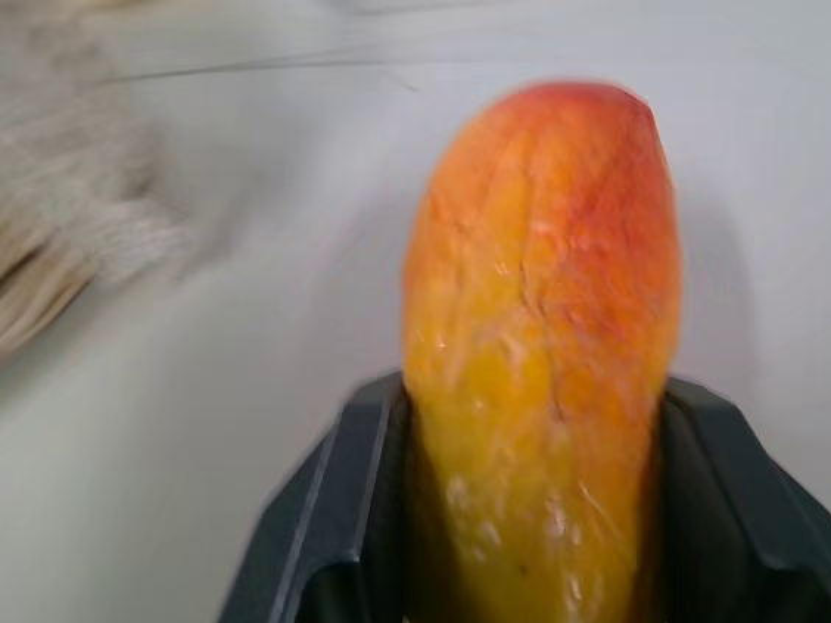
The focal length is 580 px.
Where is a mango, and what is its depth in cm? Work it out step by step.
Location: (538, 368)
Edges: (410, 394), (659, 394)
Size in pixels = 659 - 410 = 249 px
Real size: about 3.1 cm
Depth = focal length * real size / size in pixels = 580 * 3.1 / 249 = 7.2 cm
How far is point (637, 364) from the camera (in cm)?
7.0
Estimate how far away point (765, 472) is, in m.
0.063
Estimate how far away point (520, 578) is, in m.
0.063
